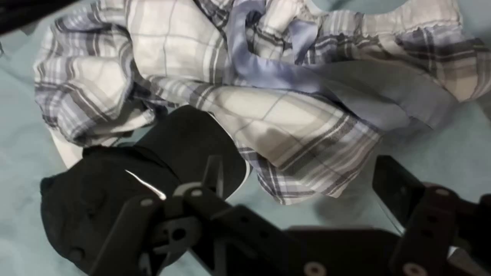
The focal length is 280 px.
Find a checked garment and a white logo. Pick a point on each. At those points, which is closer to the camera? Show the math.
Checked garment: pixel (256, 96), depth ≈ 24.9 cm
White logo: pixel (147, 184), depth ≈ 29.8 cm
Compare the depths: 24.9 < 29.8
Closer to the camera: checked garment
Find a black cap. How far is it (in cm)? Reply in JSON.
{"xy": [88, 199], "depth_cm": 30.7}
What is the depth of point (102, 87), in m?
0.29
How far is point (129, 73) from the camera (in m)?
0.28
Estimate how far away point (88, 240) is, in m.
0.31
